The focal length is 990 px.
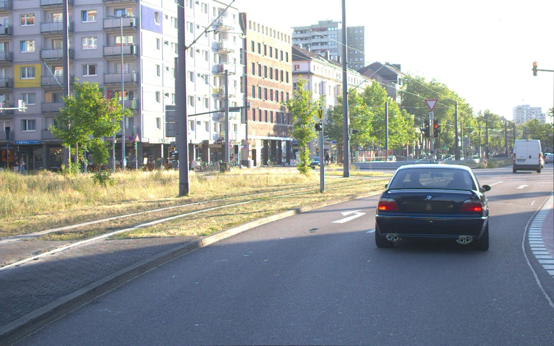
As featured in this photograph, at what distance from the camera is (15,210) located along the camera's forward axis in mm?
26733

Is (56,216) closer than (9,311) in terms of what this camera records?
No

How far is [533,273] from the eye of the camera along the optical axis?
13429mm

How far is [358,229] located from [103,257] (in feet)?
24.9

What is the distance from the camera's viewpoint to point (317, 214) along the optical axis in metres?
25.5

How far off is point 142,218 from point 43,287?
13.1 m

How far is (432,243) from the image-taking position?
49.4 feet

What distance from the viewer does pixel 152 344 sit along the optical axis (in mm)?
8100

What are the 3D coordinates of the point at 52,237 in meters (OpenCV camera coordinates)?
(-4.15, 1.27, 18.41)

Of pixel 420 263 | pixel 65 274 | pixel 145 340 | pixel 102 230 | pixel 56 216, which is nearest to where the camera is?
pixel 145 340

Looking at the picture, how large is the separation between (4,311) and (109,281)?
2116mm

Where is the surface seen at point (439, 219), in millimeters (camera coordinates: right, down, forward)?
(2498, 760, 14989)

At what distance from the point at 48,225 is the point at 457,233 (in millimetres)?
10048

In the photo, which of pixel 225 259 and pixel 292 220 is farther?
pixel 292 220

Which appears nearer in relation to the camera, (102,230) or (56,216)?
(102,230)

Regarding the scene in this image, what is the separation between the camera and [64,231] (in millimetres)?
20386

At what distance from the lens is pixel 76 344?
8.02 m

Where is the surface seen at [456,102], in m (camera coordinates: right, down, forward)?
(10.61, -3.89, 57.90)

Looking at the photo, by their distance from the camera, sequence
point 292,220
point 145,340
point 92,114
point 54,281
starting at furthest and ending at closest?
point 92,114
point 292,220
point 54,281
point 145,340

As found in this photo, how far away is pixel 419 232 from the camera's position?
592 inches

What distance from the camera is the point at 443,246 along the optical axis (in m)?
14.9

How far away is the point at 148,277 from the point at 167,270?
107 cm

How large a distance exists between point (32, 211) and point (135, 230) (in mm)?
6933
